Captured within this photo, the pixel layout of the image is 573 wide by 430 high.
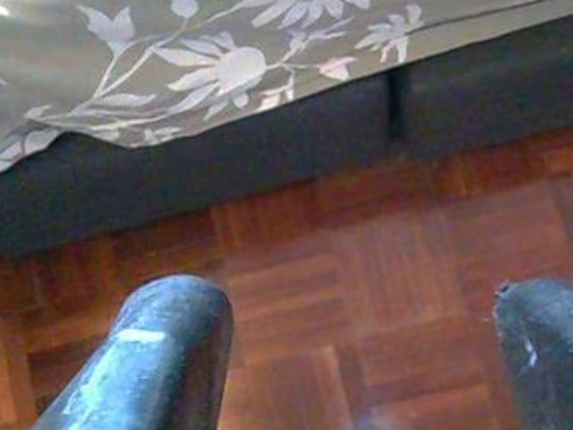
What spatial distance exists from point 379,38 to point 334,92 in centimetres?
7.5

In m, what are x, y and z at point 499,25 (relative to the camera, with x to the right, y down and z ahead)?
(0.161, -0.143, 0.467)

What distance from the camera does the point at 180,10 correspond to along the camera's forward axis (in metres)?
0.411

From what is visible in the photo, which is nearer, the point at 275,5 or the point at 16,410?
the point at 275,5

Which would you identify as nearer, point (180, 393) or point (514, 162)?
point (180, 393)

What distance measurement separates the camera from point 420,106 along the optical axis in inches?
21.62

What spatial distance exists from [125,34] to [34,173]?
0.631 ft

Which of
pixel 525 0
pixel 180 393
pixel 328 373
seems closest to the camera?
pixel 180 393

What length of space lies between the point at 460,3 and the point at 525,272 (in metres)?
0.367

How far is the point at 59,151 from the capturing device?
53.6 centimetres

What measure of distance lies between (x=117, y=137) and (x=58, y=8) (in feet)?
0.399

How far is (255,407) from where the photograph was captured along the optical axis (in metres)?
0.722

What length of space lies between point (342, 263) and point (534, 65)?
323 millimetres

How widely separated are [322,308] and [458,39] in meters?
0.364

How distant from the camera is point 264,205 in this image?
0.774 m

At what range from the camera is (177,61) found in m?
0.449

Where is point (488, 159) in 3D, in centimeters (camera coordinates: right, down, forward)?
(24.1, -6.7, 72.8)

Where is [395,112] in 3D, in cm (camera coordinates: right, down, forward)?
(10.5, -9.7, 59.5)

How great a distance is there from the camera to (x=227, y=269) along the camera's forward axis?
2.513 feet

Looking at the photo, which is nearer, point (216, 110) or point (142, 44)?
point (142, 44)

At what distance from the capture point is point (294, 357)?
0.724 m

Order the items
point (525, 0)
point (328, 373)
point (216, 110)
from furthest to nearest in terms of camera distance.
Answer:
point (328, 373) > point (216, 110) > point (525, 0)

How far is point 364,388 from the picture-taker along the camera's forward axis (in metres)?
0.697
